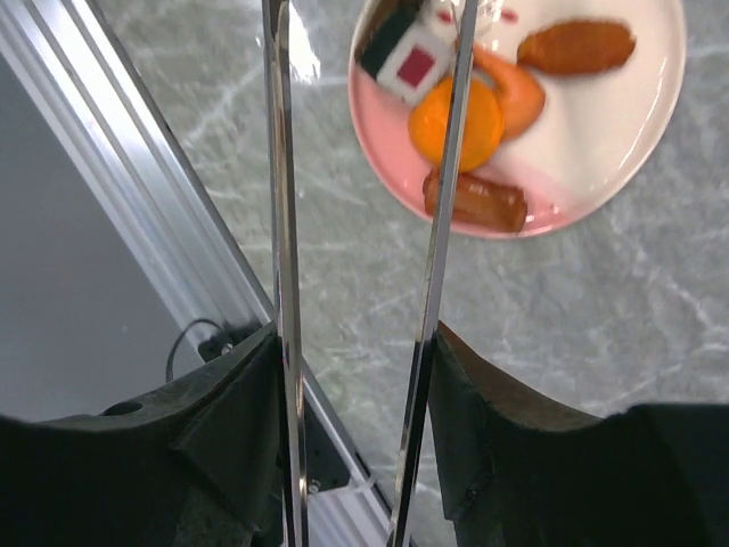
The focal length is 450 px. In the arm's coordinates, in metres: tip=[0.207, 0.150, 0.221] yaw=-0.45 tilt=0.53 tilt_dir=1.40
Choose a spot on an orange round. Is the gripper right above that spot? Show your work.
Orange round: pixel (428, 116)
Where the gripper would land: (410, 201)
Gap right in the picture ≈ 0.012 m
Gap up in the picture ≈ 0.059 m
Picture right, in the arm's axes = (cos(yaw), sin(yaw)) = (cos(-0.45), sin(-0.45)) = (0.900, -0.435)
Picture up, in the arm's axes = (-sin(yaw), cos(yaw)) = (0.435, 0.900)
Move = gap right × picture right + gap up × picture up = 0.012 × (0.900, -0.435) + 0.059 × (0.435, 0.900) = (0.036, 0.048) m
New position = tip + move = (0.207, 0.150) + (0.036, 0.048) = (0.243, 0.198) m
Distance to move = √(0.036² + 0.048²) = 0.060 m
Lined up (within 0.02 m)? 0.060 ≥ 0.02, so no
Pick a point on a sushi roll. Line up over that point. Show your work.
Sushi roll: pixel (406, 57)
Where the gripper would land: (410, 201)
Gap right in the picture ≈ -0.001 m
Gap up in the picture ≈ 0.093 m
Picture right, in the arm's axes = (cos(yaw), sin(yaw)) = (cos(-0.45), sin(-0.45)) = (0.900, -0.435)
Picture up, in the arm's axes = (-sin(yaw), cos(yaw)) = (0.435, 0.900)
Move = gap right × picture right + gap up × picture up = -0.001 × (0.900, -0.435) + 0.093 × (0.435, 0.900) = (0.040, 0.084) m
New position = tip + move = (0.207, 0.150) + (0.040, 0.084) = (0.247, 0.234) m
Distance to move = √(0.040² + 0.084²) = 0.093 m
Lined up before moving (within 0.02 m)? 0.093 ≥ 0.02, so no
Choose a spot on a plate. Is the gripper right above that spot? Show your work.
Plate: pixel (600, 124)
Where the gripper would land: (410, 201)
Gap right in the picture ≈ 0.125 m
Gap up in the picture ≈ 0.055 m
Picture right, in the arm's axes = (cos(yaw), sin(yaw)) = (cos(-0.45), sin(-0.45)) = (0.900, -0.435)
Picture up, in the arm's axes = (-sin(yaw), cos(yaw)) = (0.435, 0.900)
Move = gap right × picture right + gap up × picture up = 0.125 × (0.900, -0.435) + 0.055 × (0.435, 0.900) = (0.136, -0.005) m
New position = tip + move = (0.207, 0.150) + (0.136, -0.005) = (0.343, 0.145) m
Distance to move = √(0.136² + (-0.005)²) = 0.136 m
Lined up (within 0.02 m)? 0.136 ≥ 0.02, so no
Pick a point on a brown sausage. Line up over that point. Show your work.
Brown sausage: pixel (575, 46)
Where the gripper would land: (410, 201)
Gap right in the picture ≈ 0.099 m
Gap up in the picture ≈ 0.101 m
Picture right, in the arm's axes = (cos(yaw), sin(yaw)) = (cos(-0.45), sin(-0.45)) = (0.900, -0.435)
Picture up, in the arm's axes = (-sin(yaw), cos(yaw)) = (0.435, 0.900)
Move = gap right × picture right + gap up × picture up = 0.099 × (0.900, -0.435) + 0.101 × (0.435, 0.900) = (0.133, 0.048) m
New position = tip + move = (0.207, 0.150) + (0.133, 0.048) = (0.340, 0.198) m
Distance to move = √(0.133² + 0.048²) = 0.141 m
Lined up before moving (within 0.02 m)? 0.141 ≥ 0.02, so no
